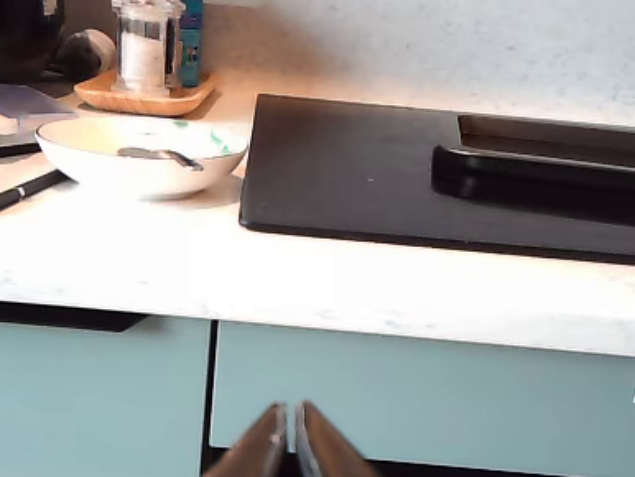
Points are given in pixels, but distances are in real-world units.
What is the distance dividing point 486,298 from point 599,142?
447 millimetres

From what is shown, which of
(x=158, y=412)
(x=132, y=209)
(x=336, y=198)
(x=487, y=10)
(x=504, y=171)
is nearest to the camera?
(x=158, y=412)

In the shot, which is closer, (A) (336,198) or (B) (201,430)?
(B) (201,430)

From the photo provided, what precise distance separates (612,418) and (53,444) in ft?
0.93

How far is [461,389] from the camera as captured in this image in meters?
0.37

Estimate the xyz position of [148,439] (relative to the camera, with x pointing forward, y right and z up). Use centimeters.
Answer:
(37.1, -8.6, -10.3)

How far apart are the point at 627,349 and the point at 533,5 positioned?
673 millimetres

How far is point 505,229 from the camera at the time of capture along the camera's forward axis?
1.485ft

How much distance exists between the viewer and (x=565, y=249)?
0.43 metres

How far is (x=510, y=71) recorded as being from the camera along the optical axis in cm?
95.8

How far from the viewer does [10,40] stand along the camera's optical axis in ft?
2.28

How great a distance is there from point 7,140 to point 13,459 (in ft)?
0.81

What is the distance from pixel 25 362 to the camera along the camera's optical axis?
35.2 centimetres

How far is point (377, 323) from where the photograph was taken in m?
0.35

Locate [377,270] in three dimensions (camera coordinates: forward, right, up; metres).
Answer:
(0.378, 0.030, -0.016)

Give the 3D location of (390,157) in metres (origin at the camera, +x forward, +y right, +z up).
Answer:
(0.622, 0.060, 0.067)

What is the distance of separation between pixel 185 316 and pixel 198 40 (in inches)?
22.65

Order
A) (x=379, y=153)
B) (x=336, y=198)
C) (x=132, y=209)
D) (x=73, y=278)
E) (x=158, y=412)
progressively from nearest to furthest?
(x=73, y=278)
(x=158, y=412)
(x=132, y=209)
(x=336, y=198)
(x=379, y=153)

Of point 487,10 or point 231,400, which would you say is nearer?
point 231,400

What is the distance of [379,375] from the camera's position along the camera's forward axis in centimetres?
36.7

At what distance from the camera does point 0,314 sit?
1.113ft

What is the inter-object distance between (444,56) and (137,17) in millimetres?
405

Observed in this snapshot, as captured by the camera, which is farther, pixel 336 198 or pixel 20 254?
pixel 336 198
